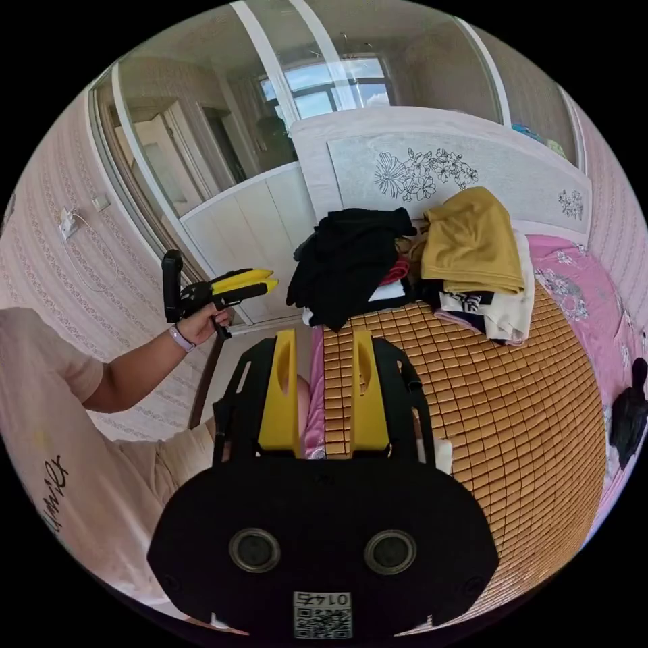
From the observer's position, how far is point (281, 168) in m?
0.541

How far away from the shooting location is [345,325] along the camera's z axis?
51.7 cm

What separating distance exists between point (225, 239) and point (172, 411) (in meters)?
0.998

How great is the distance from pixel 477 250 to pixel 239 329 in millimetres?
1452

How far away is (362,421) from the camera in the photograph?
65mm

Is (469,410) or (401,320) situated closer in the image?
(469,410)

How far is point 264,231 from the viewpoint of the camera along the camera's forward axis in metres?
0.763

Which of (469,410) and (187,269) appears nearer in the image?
(469,410)

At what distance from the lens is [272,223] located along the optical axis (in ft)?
2.409

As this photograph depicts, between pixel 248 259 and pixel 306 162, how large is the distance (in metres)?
0.558

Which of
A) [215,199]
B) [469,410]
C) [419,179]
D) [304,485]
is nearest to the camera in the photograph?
[304,485]

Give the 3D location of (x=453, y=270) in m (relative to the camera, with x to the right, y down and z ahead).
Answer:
(0.264, -0.124, 0.325)

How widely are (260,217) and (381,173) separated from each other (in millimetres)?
520

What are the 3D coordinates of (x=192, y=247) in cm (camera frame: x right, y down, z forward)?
(-68.4, -42.8, 77.6)

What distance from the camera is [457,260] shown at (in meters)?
0.320

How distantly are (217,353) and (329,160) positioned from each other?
138.7 centimetres

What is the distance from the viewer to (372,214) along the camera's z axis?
37.0cm

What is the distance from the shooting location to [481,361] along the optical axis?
1.142 ft

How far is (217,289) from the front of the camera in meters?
0.295

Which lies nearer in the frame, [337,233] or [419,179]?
[337,233]

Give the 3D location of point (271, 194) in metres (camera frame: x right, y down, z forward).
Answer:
(-0.217, -0.548, 0.627)

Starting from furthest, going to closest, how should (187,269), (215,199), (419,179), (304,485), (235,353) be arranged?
1. (235,353)
2. (187,269)
3. (215,199)
4. (419,179)
5. (304,485)

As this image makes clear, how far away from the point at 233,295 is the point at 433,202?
717 millimetres
